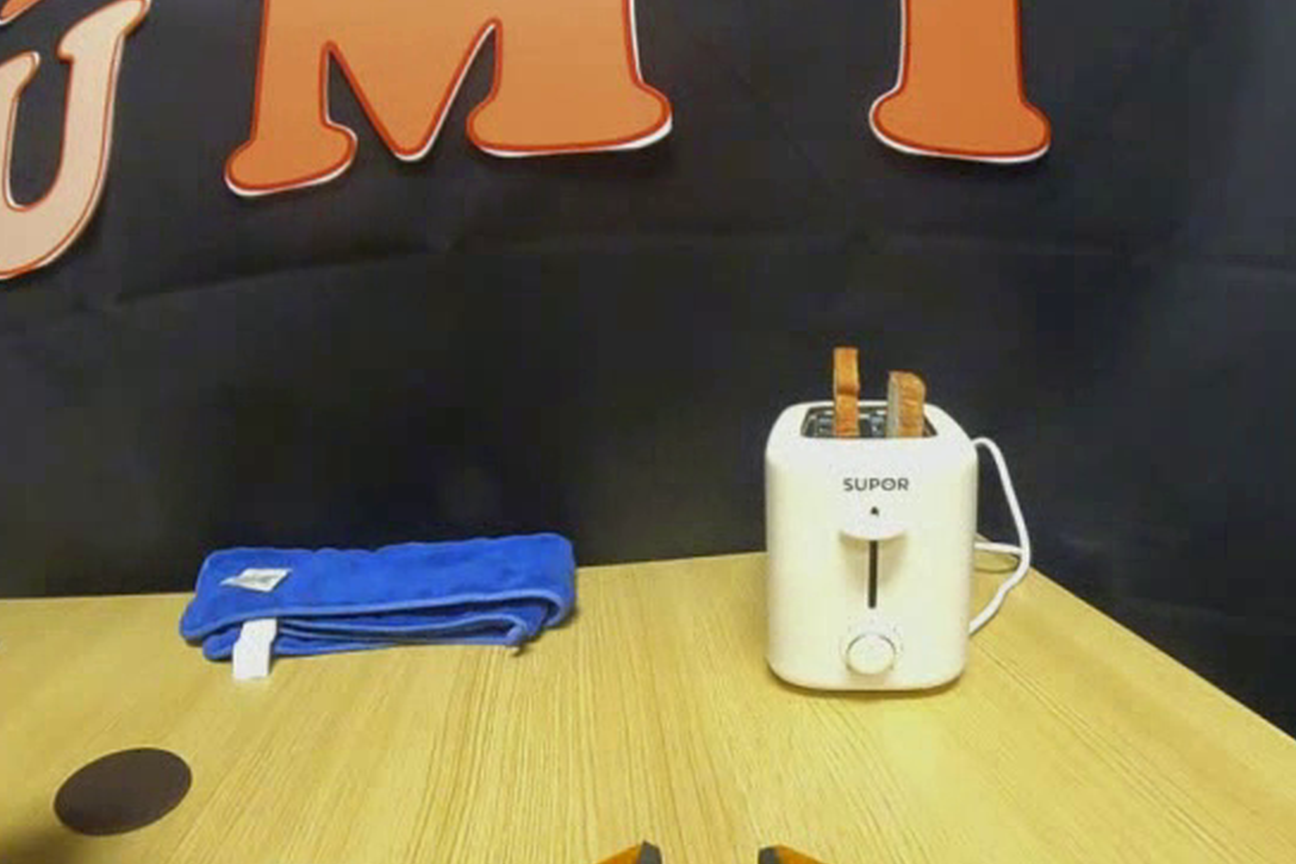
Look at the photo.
If the camera turned toward the toaster and badly overshot, from which edge of the view would the toaster leave, right or left?
[A] left [B] right
A
To put the toaster dead centre, is aiming the camera a bit more to the right the correct fix?
[A] yes [B] no
A
